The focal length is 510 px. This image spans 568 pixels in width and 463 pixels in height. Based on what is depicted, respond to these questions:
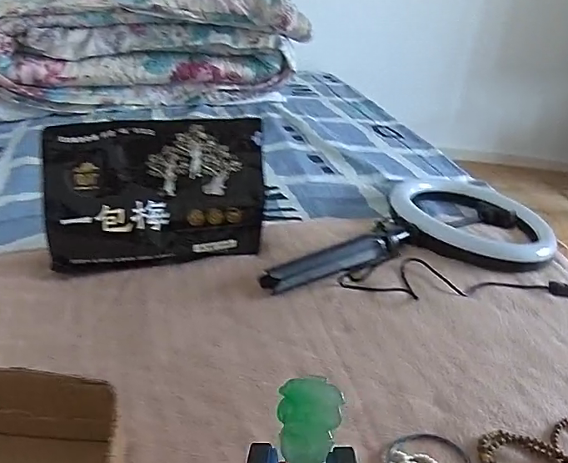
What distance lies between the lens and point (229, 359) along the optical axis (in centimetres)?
42.9

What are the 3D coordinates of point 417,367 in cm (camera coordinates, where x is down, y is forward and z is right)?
(12.0, 44.3, 12.2)

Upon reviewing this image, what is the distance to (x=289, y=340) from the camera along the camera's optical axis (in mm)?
459

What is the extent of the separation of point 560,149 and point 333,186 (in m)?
1.79

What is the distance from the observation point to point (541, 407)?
0.41m

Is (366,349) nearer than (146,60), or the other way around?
(366,349)

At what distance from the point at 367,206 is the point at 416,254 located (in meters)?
0.15

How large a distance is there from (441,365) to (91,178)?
0.39 meters

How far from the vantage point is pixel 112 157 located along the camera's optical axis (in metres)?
0.50

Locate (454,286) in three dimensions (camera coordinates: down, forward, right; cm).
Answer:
(5.9, 56.6, 19.5)

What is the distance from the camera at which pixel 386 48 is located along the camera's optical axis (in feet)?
5.59

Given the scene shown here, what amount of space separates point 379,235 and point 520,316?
19.0 centimetres

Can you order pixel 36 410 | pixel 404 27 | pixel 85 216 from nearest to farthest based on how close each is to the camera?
1. pixel 36 410
2. pixel 85 216
3. pixel 404 27

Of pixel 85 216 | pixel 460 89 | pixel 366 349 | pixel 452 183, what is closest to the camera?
pixel 366 349

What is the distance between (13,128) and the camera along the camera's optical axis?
983 mm

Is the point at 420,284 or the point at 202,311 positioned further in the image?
the point at 420,284

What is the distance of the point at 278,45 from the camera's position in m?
1.13

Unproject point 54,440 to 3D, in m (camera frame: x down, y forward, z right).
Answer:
(0.144, 0.322, -0.168)

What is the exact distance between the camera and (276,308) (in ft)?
1.64

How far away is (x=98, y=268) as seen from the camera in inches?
20.60

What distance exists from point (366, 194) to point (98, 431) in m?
0.57

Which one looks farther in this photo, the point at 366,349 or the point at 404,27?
the point at 404,27

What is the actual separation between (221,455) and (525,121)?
207.0 cm
